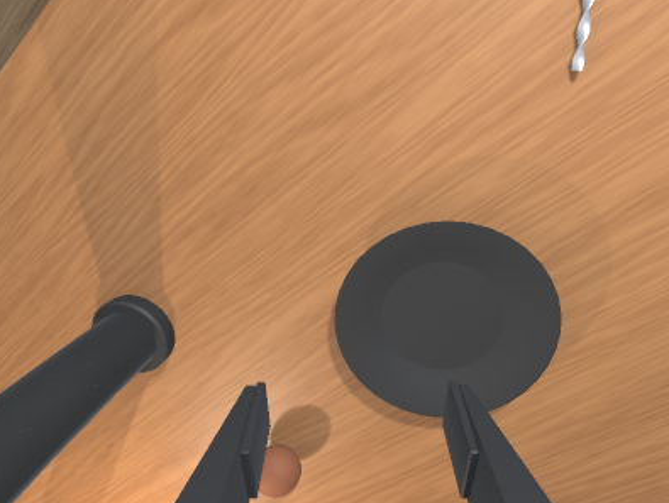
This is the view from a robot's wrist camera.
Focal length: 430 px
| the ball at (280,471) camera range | 46.5cm. |
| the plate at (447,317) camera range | 41.8cm. |
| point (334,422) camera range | 48.8cm. |
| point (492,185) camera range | 37.6cm. |
